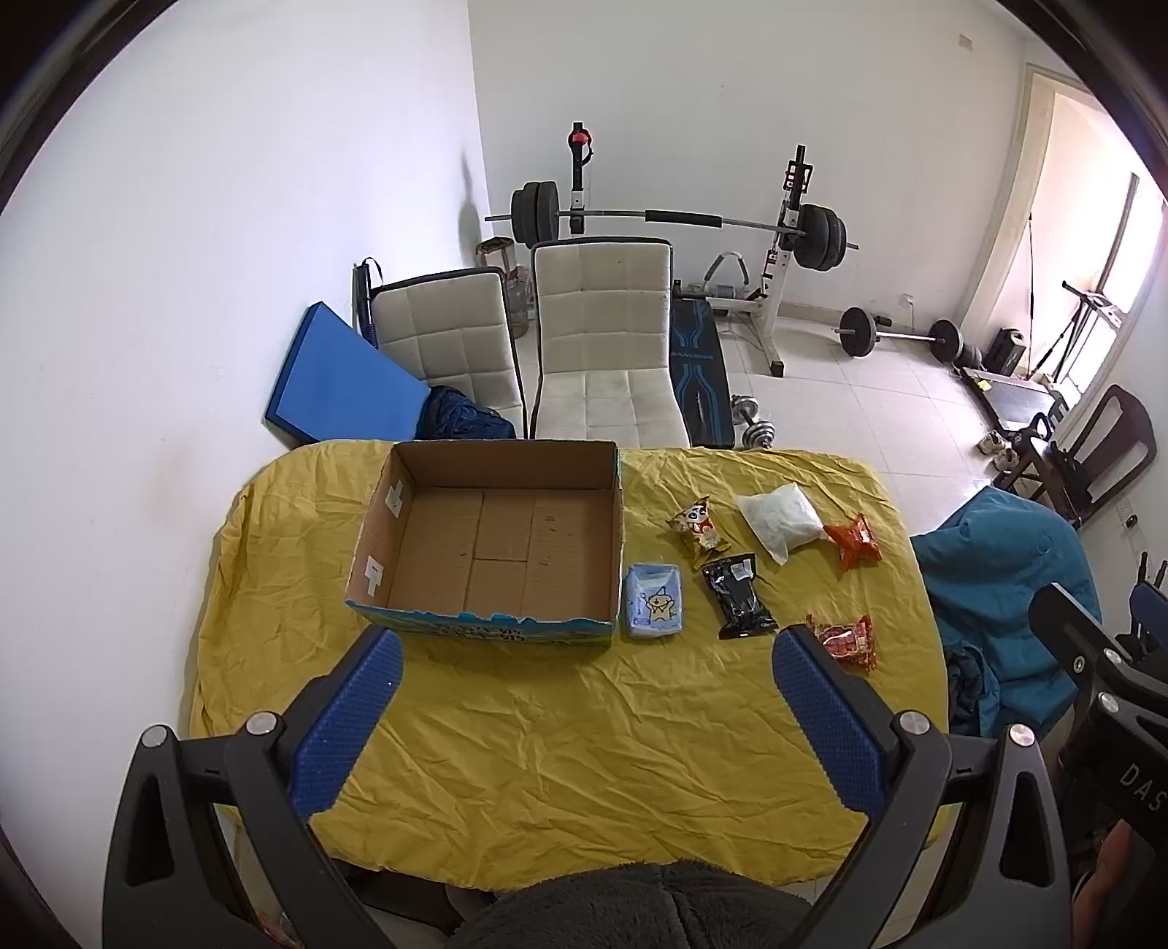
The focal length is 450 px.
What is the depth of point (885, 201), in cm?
159.9
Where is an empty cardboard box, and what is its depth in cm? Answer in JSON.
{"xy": [504, 544], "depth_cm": 63.9}
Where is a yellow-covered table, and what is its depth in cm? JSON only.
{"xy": [570, 745], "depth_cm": 47.9}
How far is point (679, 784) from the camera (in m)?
0.448
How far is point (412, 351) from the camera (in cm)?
110.8
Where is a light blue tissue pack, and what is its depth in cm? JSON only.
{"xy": [655, 603], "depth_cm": 57.3}
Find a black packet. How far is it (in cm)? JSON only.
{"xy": [738, 596], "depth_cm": 58.5}
